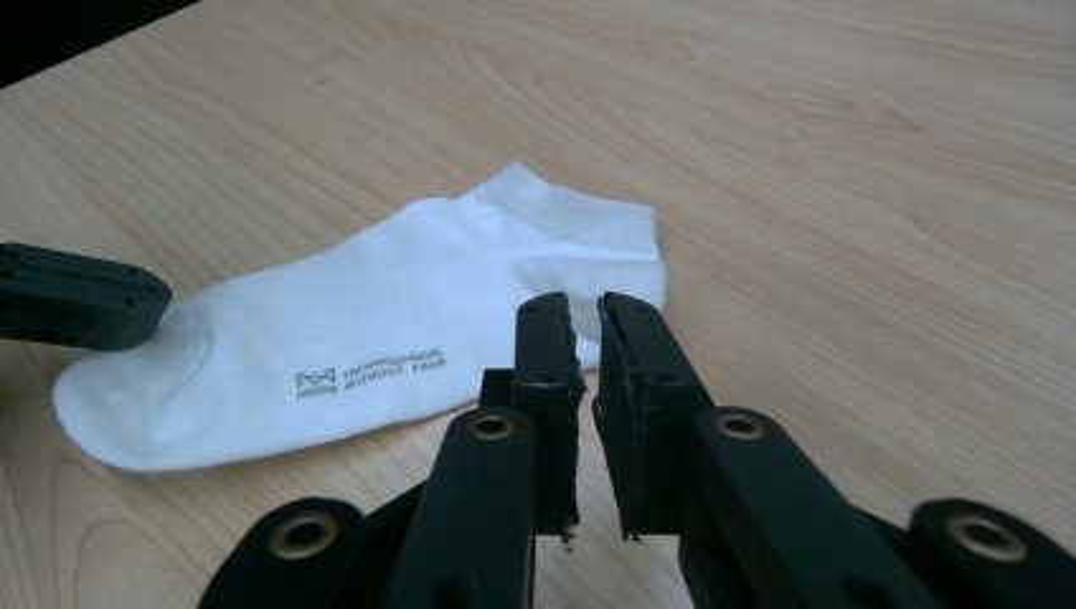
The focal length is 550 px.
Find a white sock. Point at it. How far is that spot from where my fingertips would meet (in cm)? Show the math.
Where the fingertips would meet: at (580, 336), depth ≈ 11.2 cm
White sock: at (341, 343), depth ≈ 17.0 cm
Forward = object depth − fingertip depth = 17.0 − 11.2 = 5.8 cm
Right of the fingertips ≈ -6.9 cm
Down from the fingertips ≈ 0.6 cm
Total distance = √(forward² + right² + down²) = √(5.8² + (-6.9)² + 0.6²) = 9.0 cm
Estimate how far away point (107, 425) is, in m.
0.152
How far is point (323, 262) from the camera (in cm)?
19.2
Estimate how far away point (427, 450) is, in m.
0.150
